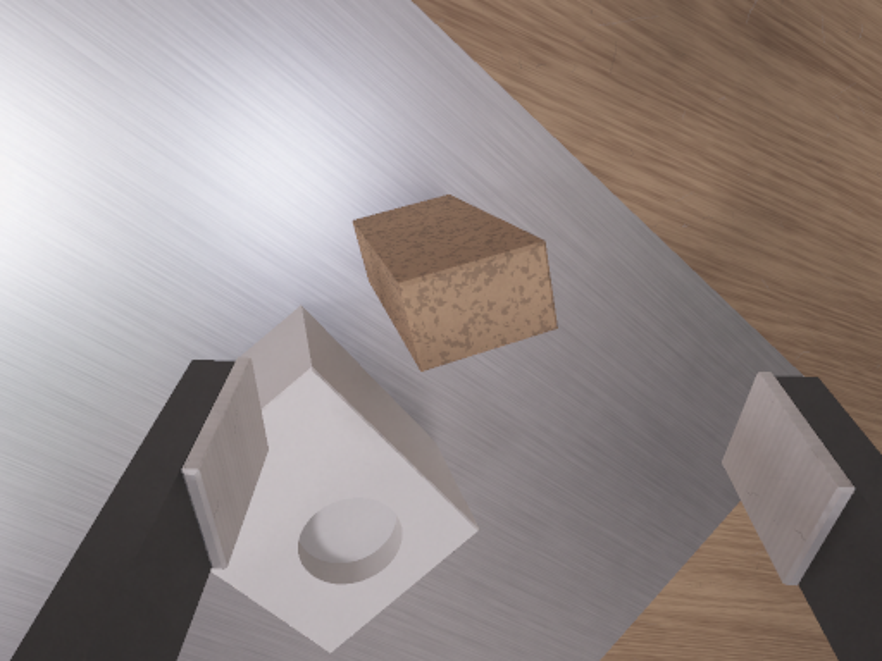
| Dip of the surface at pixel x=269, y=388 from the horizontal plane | 90° |
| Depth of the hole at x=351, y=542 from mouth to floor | 8 millimetres |
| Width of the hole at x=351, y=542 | 27 millimetres |
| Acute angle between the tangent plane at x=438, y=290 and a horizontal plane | 0° |
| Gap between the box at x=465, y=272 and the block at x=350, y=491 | 20 millimetres |
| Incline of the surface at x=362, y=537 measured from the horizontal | 0° |
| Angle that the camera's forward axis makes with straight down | 25° |
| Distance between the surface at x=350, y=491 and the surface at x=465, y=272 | 69 millimetres |
